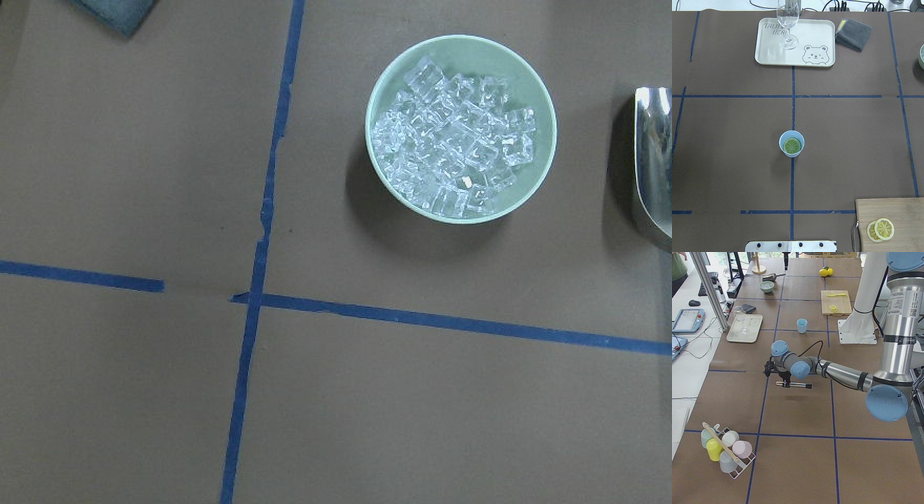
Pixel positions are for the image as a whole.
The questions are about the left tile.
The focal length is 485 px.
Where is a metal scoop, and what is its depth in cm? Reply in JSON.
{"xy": [657, 168], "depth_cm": 37.6}
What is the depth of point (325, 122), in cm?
39.6
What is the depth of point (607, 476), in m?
0.381
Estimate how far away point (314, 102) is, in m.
0.397
